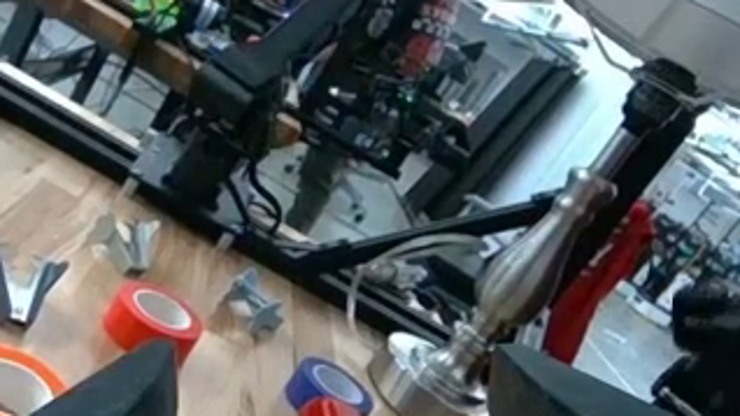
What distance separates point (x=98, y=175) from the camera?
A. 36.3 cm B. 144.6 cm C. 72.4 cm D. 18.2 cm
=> C
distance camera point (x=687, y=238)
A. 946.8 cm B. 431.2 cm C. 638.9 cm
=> B
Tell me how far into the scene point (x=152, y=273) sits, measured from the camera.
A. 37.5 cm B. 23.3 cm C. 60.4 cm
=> C
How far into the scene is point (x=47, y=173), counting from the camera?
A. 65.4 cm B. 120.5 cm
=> A
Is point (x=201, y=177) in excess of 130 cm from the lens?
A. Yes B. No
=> B
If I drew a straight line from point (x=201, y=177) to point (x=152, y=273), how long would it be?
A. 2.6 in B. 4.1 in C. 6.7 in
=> C
